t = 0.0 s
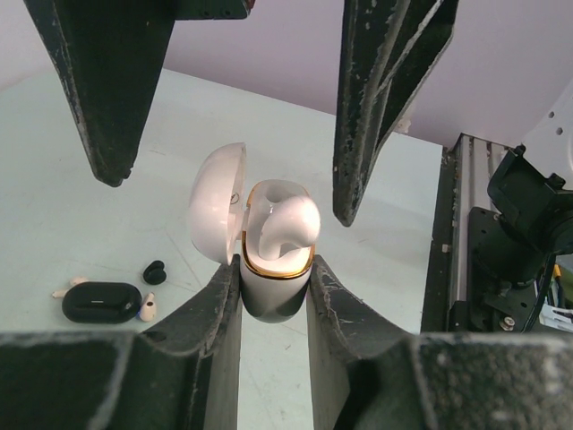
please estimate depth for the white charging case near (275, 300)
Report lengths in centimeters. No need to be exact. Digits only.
12
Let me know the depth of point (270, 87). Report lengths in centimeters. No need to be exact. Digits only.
74
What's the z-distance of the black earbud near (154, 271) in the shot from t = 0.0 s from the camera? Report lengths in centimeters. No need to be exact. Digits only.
38
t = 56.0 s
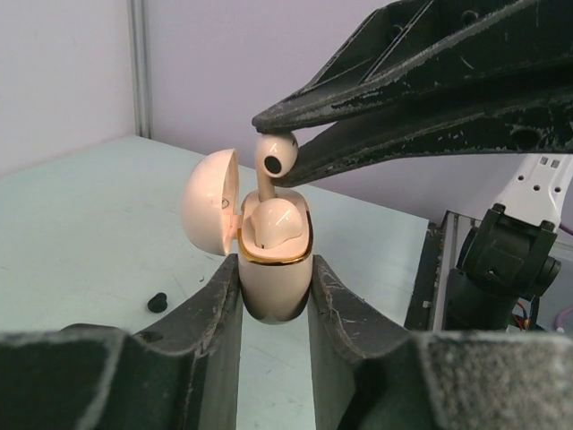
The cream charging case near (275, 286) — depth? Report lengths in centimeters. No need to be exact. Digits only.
11
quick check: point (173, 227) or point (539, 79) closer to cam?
point (539, 79)
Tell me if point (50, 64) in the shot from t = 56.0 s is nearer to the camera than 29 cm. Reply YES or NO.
NO
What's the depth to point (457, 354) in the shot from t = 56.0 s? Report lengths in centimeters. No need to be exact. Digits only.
3
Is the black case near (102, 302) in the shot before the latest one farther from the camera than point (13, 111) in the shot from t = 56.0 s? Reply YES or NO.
NO
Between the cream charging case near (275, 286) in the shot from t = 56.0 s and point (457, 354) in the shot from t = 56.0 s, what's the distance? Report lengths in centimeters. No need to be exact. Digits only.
8
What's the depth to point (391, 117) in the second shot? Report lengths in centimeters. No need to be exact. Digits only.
12
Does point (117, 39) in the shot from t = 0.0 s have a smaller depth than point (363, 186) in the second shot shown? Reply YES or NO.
YES
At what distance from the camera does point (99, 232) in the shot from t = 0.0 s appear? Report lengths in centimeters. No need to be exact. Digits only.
42
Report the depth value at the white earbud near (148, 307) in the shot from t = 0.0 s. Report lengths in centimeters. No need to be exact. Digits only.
35
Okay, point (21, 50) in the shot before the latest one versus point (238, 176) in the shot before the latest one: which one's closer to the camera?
point (238, 176) in the shot before the latest one
